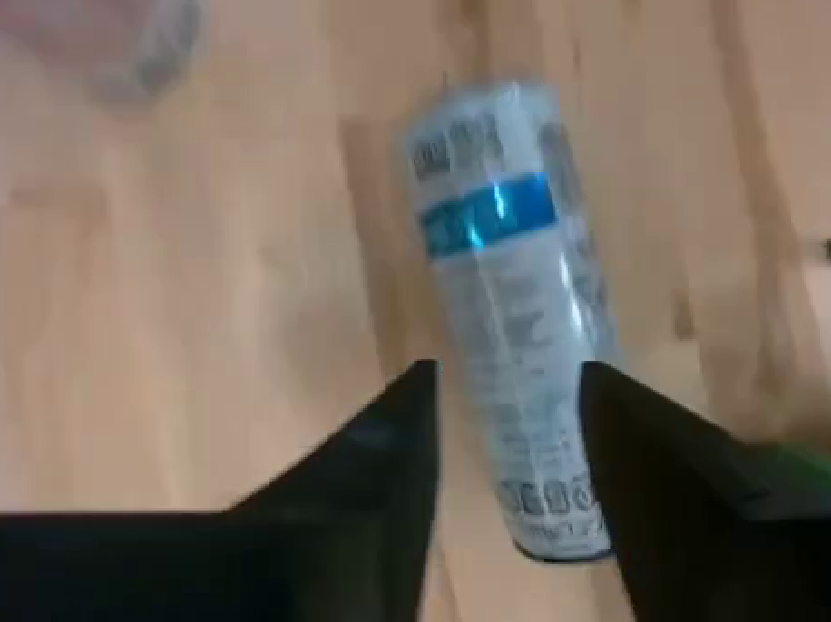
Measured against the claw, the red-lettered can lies left.
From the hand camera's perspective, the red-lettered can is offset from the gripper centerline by 0.07 metres up.
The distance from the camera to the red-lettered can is 0.17 metres.
